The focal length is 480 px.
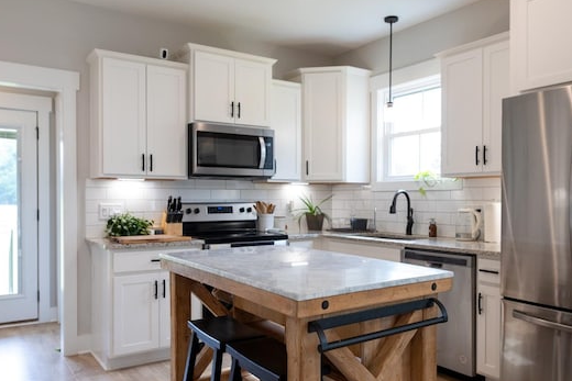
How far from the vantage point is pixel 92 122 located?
3.91 meters

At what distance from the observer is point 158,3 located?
392 cm

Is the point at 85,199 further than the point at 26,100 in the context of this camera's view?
No

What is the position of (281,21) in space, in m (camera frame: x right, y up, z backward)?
(-0.04, 1.50, -4.29)

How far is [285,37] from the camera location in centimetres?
472

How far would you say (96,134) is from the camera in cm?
380

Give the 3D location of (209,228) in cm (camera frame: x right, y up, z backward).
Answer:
(-69, -35, -435)

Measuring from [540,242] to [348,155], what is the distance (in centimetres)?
235

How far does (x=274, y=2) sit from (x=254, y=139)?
114 centimetres

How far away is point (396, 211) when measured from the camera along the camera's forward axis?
175 inches

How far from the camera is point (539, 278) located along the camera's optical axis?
2.46m

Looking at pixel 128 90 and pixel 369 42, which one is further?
pixel 369 42

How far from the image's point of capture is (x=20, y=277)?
15.5 feet

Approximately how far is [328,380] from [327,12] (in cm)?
293

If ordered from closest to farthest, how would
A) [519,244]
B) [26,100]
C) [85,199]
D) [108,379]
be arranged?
[519,244], [108,379], [85,199], [26,100]

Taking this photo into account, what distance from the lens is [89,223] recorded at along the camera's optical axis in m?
3.93

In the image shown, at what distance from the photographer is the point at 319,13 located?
409cm

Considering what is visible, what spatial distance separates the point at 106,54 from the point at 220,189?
1497mm

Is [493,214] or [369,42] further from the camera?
[369,42]

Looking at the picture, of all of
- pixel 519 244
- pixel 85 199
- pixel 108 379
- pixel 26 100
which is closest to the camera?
pixel 519 244

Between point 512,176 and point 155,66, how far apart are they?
2.80m

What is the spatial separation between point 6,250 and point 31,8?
7.54 ft

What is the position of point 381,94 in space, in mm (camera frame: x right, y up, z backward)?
(930, 932, -4659)
